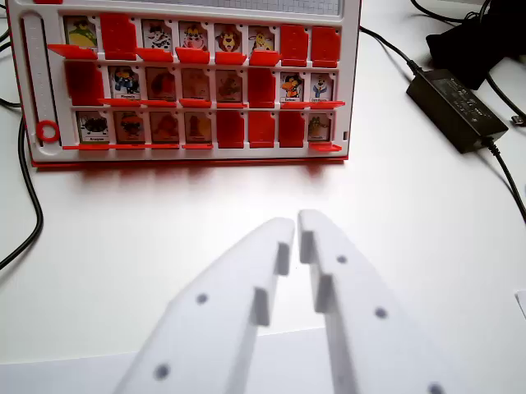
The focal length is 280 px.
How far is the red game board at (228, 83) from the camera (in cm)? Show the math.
Physical size ≈ 30.4 cm
Opposite edges: (19, 83), (352, 83)
Size in the image = 352 − 19 = 333 px
Distance from the camera = focal length × physical size ÷ size in the image = 280 × 30.4 ÷ 333 = 25.6 cm
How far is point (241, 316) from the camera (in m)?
0.060
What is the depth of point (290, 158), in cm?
30.6
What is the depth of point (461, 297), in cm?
24.7
